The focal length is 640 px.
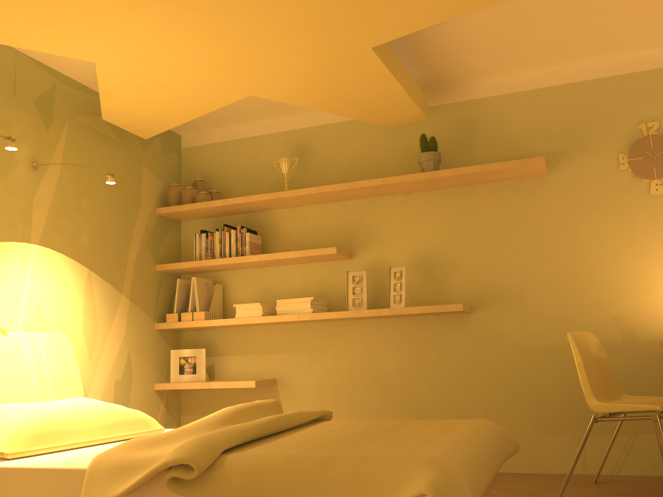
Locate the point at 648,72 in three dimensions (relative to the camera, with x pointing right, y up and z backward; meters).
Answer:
(1.88, 1.04, -3.73)

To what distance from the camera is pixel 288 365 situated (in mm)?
4299

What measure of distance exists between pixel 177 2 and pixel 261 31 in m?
0.40

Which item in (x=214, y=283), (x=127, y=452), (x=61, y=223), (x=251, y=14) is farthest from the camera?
(x=214, y=283)

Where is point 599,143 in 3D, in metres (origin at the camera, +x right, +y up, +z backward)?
(1.60, 0.62, -3.77)

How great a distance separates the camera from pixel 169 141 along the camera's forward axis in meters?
4.73

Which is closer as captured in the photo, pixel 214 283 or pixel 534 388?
pixel 534 388

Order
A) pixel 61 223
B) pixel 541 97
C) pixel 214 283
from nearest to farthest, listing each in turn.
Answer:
1. pixel 61 223
2. pixel 541 97
3. pixel 214 283

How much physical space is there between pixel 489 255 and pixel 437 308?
52 centimetres

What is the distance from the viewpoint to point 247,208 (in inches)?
175

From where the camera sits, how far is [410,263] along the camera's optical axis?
4.09m

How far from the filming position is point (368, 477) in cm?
176

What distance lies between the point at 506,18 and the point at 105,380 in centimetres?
306

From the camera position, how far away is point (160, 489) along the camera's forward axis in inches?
79.8

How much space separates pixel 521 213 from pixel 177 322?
2343mm

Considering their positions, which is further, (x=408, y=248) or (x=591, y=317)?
(x=408, y=248)

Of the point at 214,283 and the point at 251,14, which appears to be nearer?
the point at 251,14

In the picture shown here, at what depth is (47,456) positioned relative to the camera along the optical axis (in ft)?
8.05

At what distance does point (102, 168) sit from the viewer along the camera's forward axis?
401 centimetres

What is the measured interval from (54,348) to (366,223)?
2.01m

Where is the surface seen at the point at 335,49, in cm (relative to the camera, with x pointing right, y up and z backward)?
(2, 95, -305)

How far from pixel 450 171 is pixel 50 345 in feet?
7.90

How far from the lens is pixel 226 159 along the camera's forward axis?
470 centimetres
